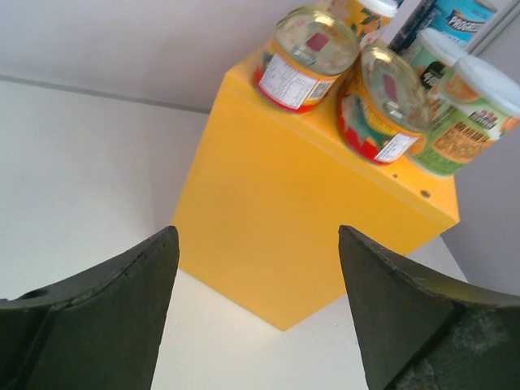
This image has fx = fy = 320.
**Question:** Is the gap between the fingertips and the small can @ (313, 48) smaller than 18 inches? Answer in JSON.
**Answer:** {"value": true}

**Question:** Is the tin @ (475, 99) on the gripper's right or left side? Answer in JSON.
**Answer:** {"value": "right"}

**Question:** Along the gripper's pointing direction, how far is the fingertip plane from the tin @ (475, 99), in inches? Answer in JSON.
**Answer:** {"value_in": 5.4}

